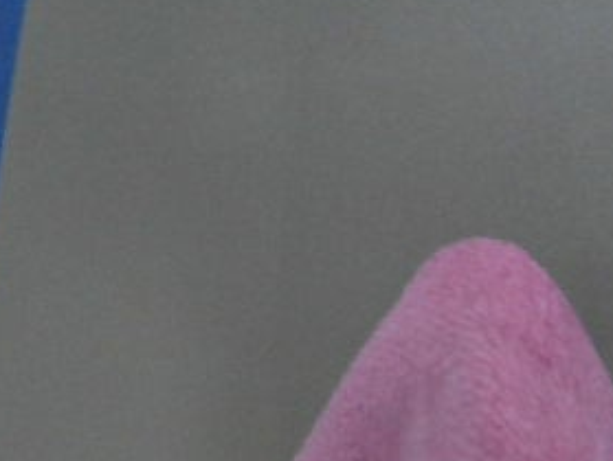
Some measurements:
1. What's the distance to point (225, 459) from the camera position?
roughly 245 millimeters
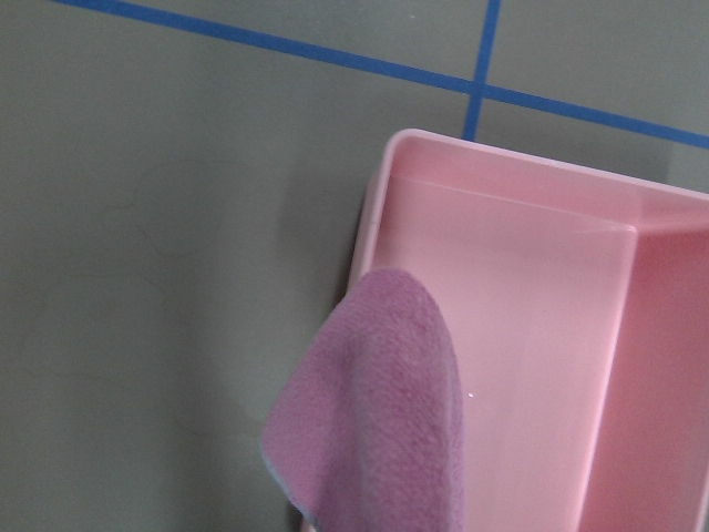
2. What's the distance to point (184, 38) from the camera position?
roughly 357 millimeters
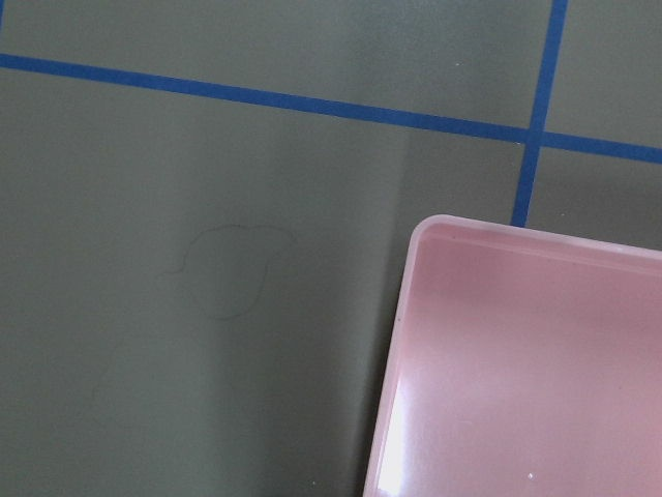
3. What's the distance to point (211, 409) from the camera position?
roughly 355 millimeters
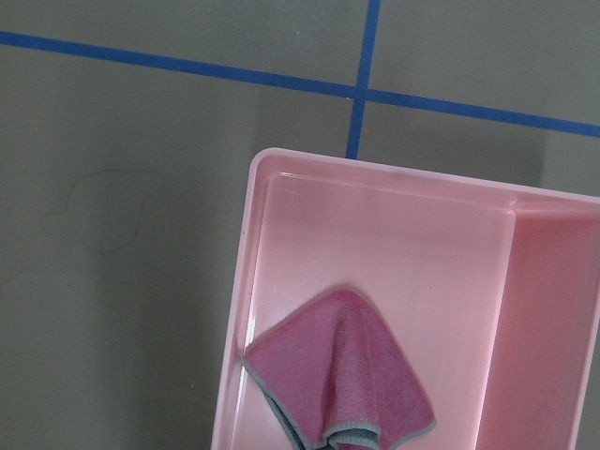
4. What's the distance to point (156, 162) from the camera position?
roughly 362 millimeters
